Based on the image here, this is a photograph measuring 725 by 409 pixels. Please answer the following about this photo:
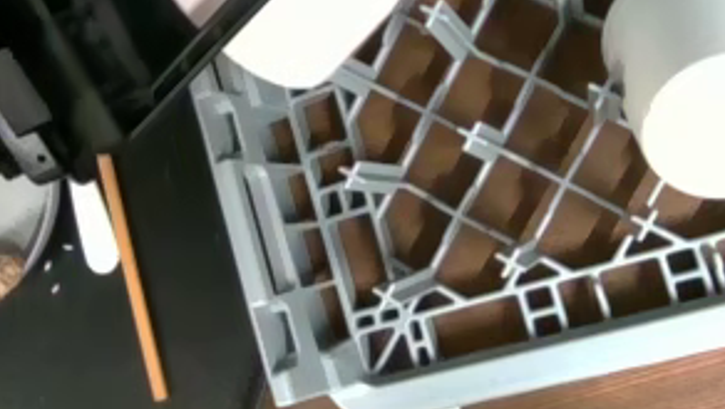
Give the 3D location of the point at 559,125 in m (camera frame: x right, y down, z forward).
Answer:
(0.097, -0.039, 0.402)

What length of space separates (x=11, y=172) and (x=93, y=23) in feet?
0.245

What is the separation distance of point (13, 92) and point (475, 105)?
0.237 meters

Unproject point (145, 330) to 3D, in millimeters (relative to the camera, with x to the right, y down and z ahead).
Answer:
(-127, 74, 468)

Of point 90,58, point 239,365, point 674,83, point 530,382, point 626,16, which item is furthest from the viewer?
point 239,365

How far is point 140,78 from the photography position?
9.91 inches

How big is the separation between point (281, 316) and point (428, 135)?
0.124m

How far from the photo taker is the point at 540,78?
1.276ft

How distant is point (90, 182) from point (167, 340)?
0.106 metres

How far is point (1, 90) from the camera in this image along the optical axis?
238 millimetres

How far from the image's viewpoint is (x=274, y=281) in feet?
1.195

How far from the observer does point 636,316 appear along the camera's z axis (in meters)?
0.382

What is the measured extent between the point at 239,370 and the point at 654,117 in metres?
0.271

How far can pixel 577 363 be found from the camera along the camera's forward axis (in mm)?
379

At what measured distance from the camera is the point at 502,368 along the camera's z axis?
0.387 metres

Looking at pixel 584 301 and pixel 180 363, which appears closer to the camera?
pixel 584 301

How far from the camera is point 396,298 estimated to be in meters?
0.406

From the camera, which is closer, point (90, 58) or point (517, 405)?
point (90, 58)

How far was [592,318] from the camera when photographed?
1.293ft

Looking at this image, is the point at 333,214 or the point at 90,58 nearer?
the point at 90,58

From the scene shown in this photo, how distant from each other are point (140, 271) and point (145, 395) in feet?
0.242

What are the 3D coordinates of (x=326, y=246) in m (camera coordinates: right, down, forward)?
(-0.019, 0.022, 0.420)

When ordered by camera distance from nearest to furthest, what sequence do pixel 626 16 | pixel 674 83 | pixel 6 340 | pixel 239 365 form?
1. pixel 674 83
2. pixel 626 16
3. pixel 239 365
4. pixel 6 340
